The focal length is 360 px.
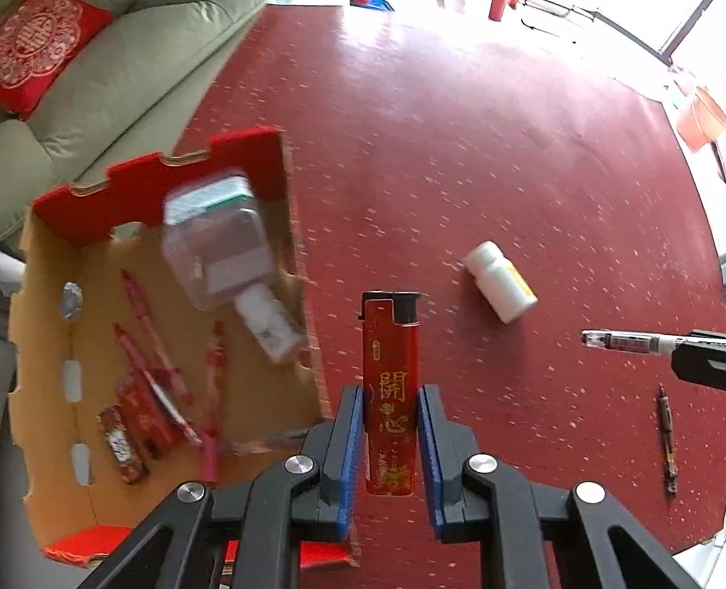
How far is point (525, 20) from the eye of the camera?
1382mm

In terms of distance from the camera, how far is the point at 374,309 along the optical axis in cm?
11.3

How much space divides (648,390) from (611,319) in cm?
8.8

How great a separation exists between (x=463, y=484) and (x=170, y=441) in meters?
0.234

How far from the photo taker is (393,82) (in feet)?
1.223

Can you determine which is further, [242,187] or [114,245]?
[114,245]

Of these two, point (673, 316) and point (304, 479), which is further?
point (673, 316)

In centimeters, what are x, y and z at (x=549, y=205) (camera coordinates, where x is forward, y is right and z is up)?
(32.9, 19.2, 9.4)

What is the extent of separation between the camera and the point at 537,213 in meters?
0.325

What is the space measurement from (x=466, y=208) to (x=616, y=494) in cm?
31.8

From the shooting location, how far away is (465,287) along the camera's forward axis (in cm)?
29.4

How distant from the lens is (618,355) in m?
0.281

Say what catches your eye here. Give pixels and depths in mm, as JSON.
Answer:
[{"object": "red lighter", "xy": [390, 393], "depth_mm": 112}, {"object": "open red cardboard box", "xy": [165, 184], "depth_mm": 243}, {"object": "round red table", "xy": [485, 155], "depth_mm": 344}, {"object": "white bottle", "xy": [501, 283], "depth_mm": 265}]

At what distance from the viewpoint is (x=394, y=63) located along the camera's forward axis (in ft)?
1.269

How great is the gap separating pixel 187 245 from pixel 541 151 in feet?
1.224

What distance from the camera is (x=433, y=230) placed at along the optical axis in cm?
31.0

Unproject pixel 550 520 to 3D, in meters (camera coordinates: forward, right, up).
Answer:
(0.057, 0.039, -0.048)

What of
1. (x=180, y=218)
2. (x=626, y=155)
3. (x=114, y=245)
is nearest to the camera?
(x=180, y=218)
